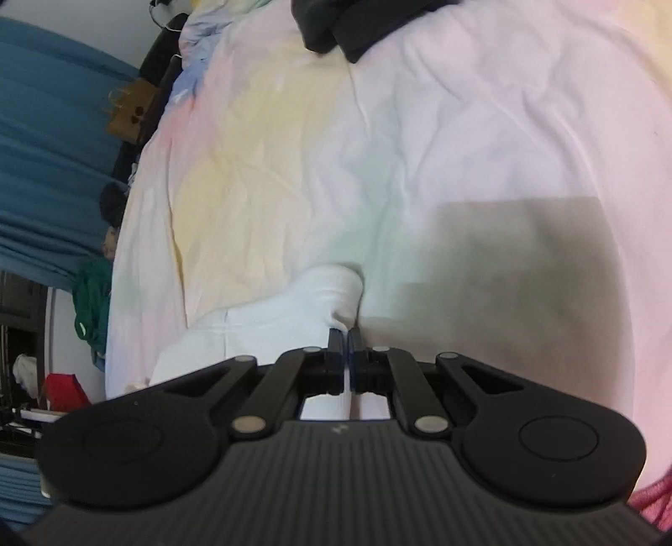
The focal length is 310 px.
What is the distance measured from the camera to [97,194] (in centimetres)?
139.6

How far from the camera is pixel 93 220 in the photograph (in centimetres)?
140.0

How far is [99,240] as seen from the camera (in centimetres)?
144.7

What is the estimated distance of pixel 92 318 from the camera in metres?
1.314
